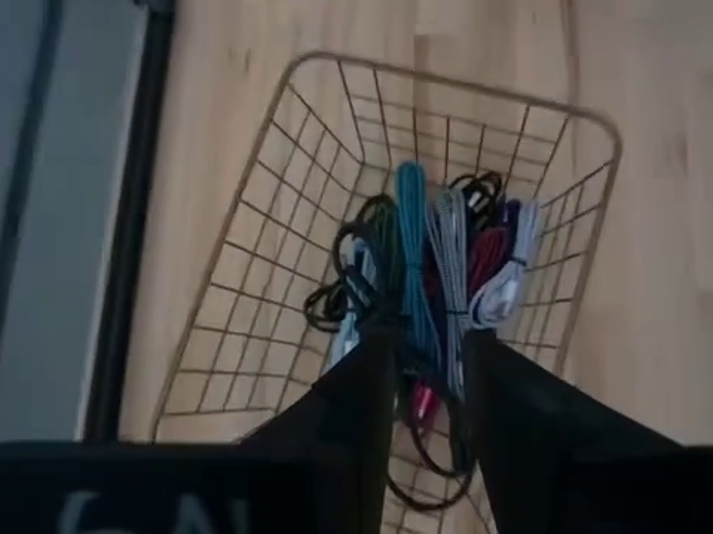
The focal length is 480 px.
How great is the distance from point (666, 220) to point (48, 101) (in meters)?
1.80

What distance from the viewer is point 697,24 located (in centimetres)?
39.4

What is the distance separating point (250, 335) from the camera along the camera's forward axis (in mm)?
417

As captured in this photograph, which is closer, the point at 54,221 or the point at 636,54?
the point at 636,54

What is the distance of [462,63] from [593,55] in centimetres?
11.4

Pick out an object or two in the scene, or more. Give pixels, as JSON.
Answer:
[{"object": "USB-C cables", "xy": [413, 230]}, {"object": "dark wire-mesh basket", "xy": [263, 297]}]

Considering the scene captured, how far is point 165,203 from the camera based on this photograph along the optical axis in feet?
1.53

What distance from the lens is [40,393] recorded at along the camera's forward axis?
1.42 m

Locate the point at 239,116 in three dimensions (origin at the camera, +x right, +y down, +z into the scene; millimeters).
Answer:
(-110, -144, 469)

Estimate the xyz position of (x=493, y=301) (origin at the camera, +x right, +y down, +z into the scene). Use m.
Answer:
(0.104, 0.026, 0.356)

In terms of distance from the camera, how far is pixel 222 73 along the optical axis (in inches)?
19.00

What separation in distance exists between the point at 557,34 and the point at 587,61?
3.7 cm

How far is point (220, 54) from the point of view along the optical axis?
0.49m

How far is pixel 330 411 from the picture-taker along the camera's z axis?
6.7 centimetres

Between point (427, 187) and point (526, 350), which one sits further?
point (427, 187)

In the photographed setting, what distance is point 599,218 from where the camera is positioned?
0.38 meters

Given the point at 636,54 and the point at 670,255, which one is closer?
the point at 670,255

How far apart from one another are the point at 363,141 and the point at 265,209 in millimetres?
108
